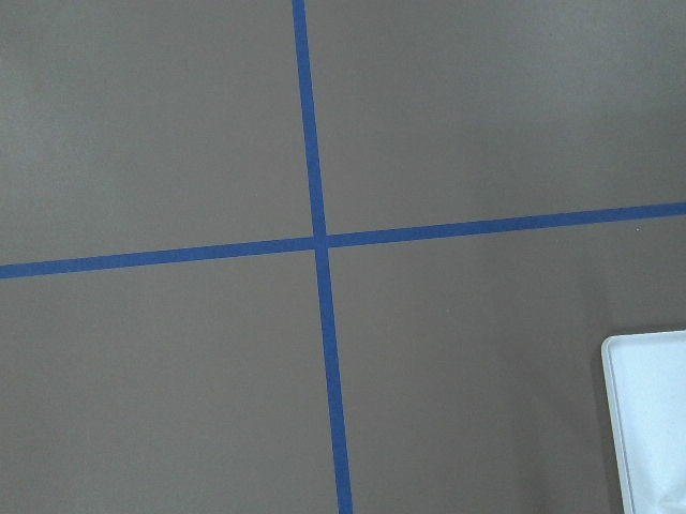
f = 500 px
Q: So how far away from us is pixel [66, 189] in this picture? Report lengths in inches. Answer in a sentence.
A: Looking through the camera, pixel [66, 189] is about 15.1 inches away.
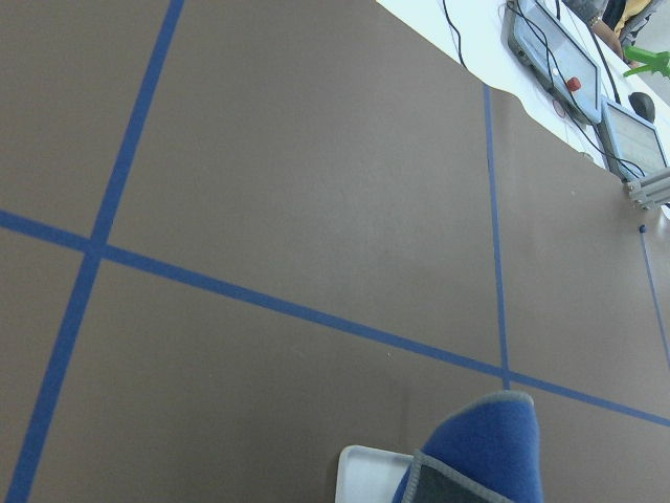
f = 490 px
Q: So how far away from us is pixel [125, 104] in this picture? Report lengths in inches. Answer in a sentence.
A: Looking through the camera, pixel [125, 104] is about 13.0 inches away.
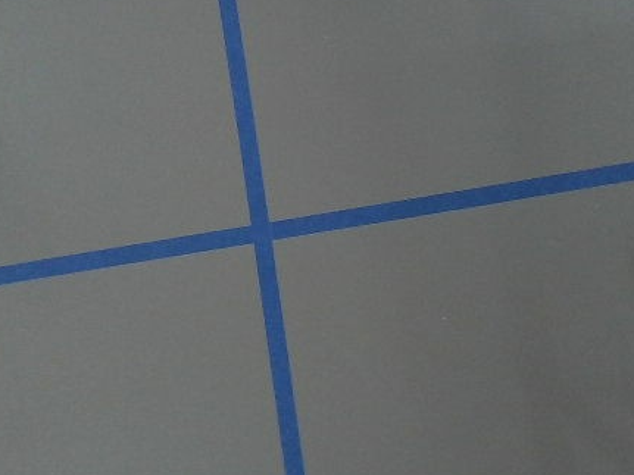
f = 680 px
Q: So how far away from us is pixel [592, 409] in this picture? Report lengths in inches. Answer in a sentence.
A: Looking through the camera, pixel [592, 409] is about 14.5 inches away.
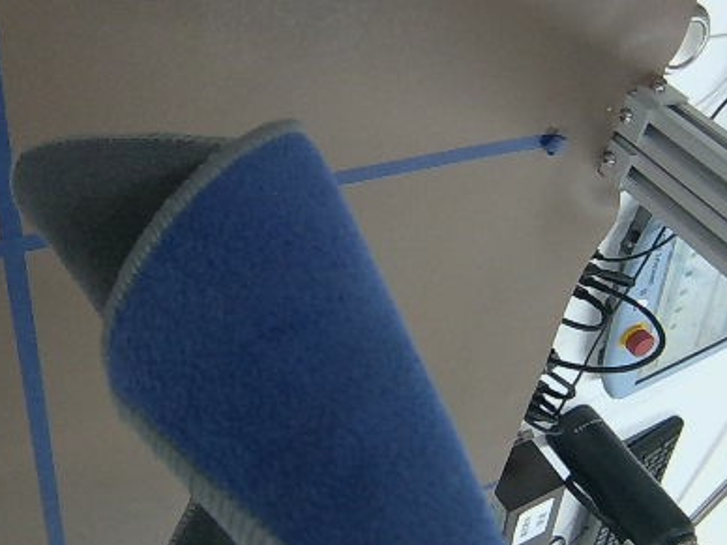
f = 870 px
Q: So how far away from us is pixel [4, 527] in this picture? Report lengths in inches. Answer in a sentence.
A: Looking through the camera, pixel [4, 527] is about 21.1 inches away.
